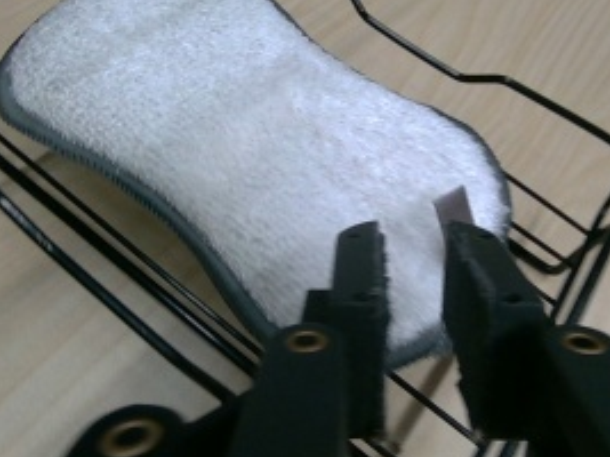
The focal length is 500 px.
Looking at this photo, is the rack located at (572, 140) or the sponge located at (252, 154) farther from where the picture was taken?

The rack is the more distant one.

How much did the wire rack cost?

The photo can't show what the rack cost.

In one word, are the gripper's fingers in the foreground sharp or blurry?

Blurry

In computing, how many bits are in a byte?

Eight bits

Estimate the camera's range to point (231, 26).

Depth: 17.0 centimeters.

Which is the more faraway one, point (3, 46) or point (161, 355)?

Looks like point (3, 46).

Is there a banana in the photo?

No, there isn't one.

